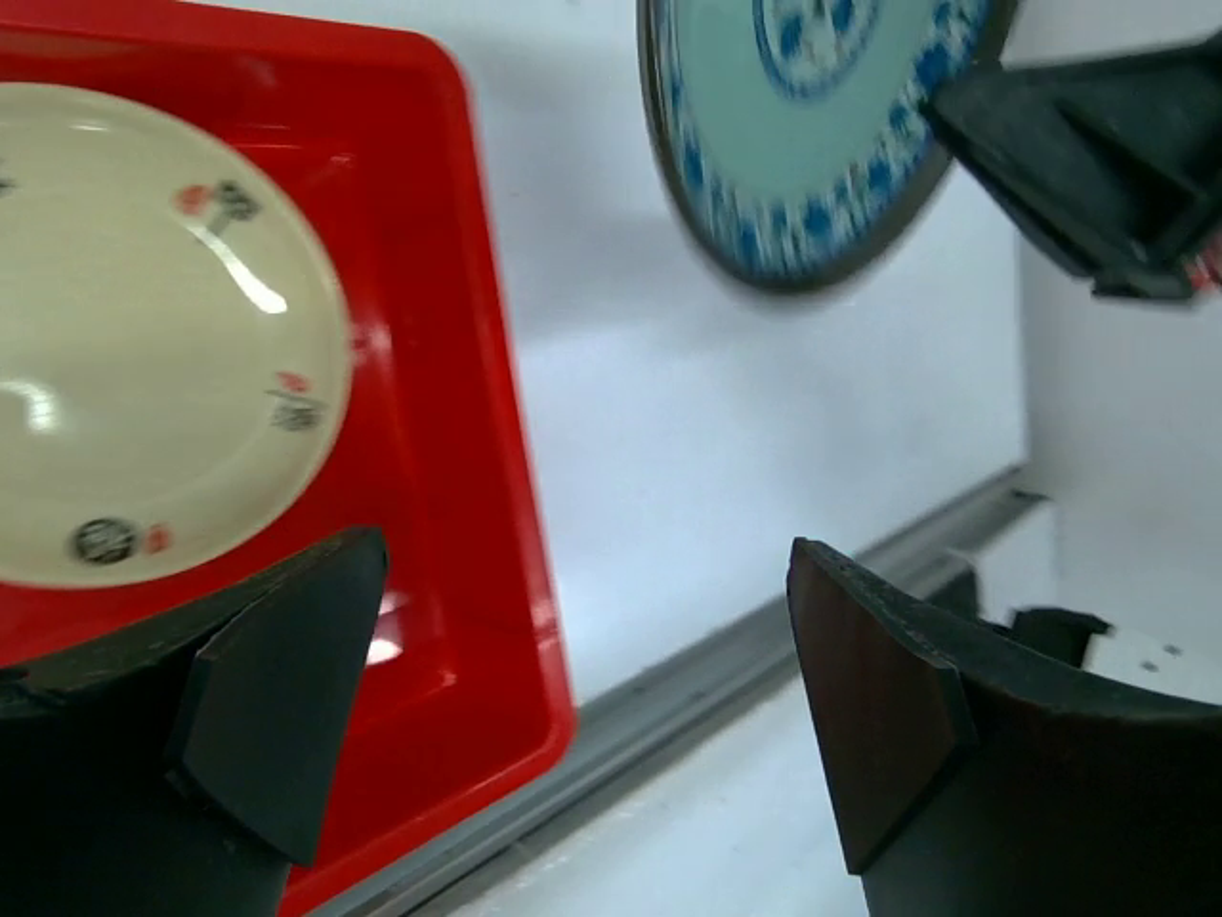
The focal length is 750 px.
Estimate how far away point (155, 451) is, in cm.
25.2
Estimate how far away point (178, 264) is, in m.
0.253
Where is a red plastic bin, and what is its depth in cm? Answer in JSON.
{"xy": [350, 113], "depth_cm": 28.6}
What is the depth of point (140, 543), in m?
0.243
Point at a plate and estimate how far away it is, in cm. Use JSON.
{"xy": [176, 363], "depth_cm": 25.6}
